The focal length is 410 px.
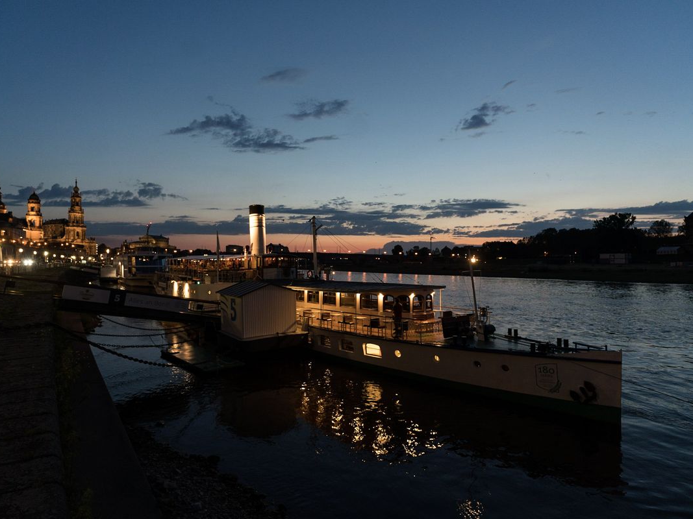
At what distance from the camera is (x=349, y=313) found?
2688 cm

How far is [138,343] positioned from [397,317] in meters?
23.2

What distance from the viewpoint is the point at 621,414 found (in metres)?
19.3

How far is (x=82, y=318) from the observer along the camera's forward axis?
4727 centimetres

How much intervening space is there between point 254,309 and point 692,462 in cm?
2155

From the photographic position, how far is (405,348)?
22548mm

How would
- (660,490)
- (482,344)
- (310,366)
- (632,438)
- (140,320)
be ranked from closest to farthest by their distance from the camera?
(660,490)
(632,438)
(482,344)
(310,366)
(140,320)

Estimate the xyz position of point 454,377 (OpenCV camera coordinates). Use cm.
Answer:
(545, 601, 2079)

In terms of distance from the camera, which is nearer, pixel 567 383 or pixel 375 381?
pixel 567 383

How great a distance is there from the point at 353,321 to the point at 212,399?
989cm

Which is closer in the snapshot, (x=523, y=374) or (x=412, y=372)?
(x=523, y=374)

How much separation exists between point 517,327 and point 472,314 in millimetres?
19897

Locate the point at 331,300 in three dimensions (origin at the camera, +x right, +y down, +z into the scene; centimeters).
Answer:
(-108, 287, 2849)

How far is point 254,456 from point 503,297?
68.3 meters

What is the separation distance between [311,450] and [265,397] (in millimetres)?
6252

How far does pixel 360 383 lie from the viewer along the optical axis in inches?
918

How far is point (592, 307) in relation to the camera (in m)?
59.0

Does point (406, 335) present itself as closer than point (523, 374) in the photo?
No

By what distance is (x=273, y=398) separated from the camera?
20934 millimetres

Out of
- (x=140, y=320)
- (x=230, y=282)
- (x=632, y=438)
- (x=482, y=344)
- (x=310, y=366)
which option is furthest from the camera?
(x=140, y=320)

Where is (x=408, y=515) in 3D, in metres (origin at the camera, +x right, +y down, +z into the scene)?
(1.78, 7.38, 11.78)

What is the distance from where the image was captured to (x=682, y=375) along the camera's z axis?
26001mm

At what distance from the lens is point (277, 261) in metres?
37.3
